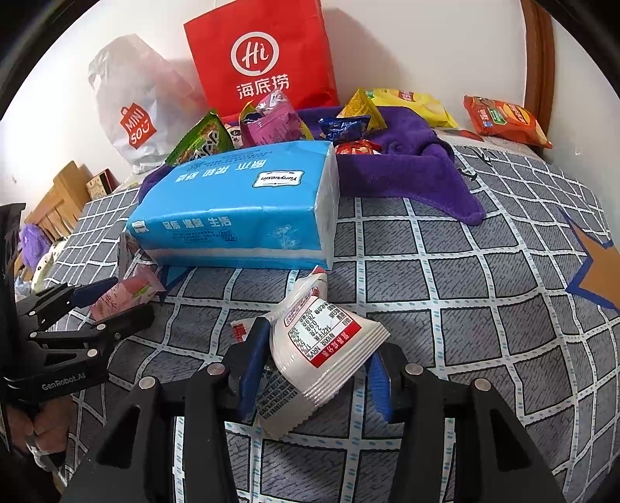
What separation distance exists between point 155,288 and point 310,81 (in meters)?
0.35

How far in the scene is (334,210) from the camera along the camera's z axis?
0.17 m

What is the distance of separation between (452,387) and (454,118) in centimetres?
51.4

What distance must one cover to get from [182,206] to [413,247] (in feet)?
0.51

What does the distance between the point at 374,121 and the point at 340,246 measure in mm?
222

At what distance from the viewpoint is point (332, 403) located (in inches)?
3.72

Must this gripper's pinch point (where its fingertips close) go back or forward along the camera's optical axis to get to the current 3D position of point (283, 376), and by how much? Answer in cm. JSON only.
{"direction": "back", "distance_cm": 4.6}

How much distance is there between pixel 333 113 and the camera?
315 millimetres

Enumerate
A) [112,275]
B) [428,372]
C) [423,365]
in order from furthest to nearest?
[112,275]
[423,365]
[428,372]

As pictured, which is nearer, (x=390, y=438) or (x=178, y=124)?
(x=390, y=438)

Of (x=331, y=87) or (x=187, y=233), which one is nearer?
(x=187, y=233)

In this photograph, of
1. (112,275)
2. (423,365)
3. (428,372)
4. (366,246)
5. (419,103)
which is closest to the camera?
(428,372)

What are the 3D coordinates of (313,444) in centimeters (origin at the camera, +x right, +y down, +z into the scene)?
(-0.1, 7.8, 8.1)

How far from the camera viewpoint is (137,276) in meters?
0.15

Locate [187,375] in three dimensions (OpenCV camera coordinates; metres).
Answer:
(-0.072, 0.064, 0.110)

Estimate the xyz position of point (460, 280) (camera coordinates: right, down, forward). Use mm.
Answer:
(90, 11, 129)

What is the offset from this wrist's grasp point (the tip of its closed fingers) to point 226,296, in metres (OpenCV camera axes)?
(-0.060, -0.014, 0.020)

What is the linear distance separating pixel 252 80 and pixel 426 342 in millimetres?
429

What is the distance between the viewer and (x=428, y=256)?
146mm

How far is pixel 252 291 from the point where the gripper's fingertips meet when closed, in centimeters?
4.9

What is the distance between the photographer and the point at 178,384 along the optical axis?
6.5cm

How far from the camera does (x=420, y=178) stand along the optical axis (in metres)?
0.17

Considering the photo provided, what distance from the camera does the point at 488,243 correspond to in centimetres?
14.2

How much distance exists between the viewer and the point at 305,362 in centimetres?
8.3

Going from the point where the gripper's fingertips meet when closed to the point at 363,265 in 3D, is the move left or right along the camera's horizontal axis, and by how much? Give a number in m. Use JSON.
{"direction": "right", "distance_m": 0.029}

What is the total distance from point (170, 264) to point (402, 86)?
1.642ft
